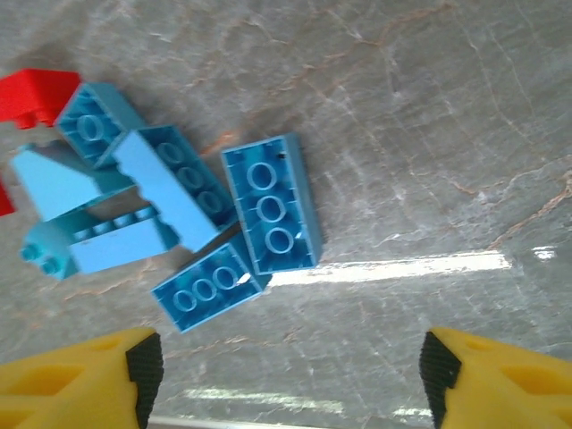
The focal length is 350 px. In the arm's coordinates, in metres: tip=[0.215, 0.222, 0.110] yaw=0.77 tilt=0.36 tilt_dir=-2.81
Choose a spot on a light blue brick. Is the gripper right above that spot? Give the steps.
Light blue brick: at (173, 179)
Going straight down, the gripper lands at: (349, 227)
Gap right in the picture ≈ -0.077 m
Gap up in the picture ≈ 0.026 m
Picture right, in the arm's axes = (cos(yaw), sin(yaw)) = (cos(0.77), sin(0.77)) = (0.718, 0.696)
Picture up, in the arm's axes = (-sin(yaw), cos(yaw)) = (-0.696, 0.718)
Move = gap right × picture right + gap up × picture up = -0.077 × (0.718, 0.696) + 0.026 × (-0.696, 0.718) = (-0.073, -0.035) m
Target = tip + move = (0.215, 0.222) + (-0.073, -0.035) = (0.142, 0.187) m
Length of the move = √((-0.073)² + (-0.035)²) = 0.081 m
Lined up (within 0.02 m)? 0.081 ≥ 0.02, so no
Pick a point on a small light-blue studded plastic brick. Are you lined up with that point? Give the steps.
Small light-blue studded plastic brick: at (219, 281)
Going straight down, the gripper lands at: (349, 227)
Gap right in the picture ≈ -0.064 m
Gap up in the picture ≈ -0.030 m
Picture right, in the arm's axes = (cos(yaw), sin(yaw)) = (cos(0.77), sin(0.77)) = (0.718, 0.696)
Picture up, in the arm's axes = (-sin(yaw), cos(yaw)) = (-0.696, 0.718)
Move = gap right × picture right + gap up × picture up = -0.064 × (0.718, 0.696) + (-0.030) × (-0.696, 0.718) = (-0.025, -0.066) m
Target = tip + move = (0.215, 0.222) + (-0.025, -0.066) = (0.190, 0.156) m
Length of the move = √((-0.025)² + (-0.066)²) = 0.071 m
Lined up (within 0.02 m)? 0.071 ≥ 0.02, so no
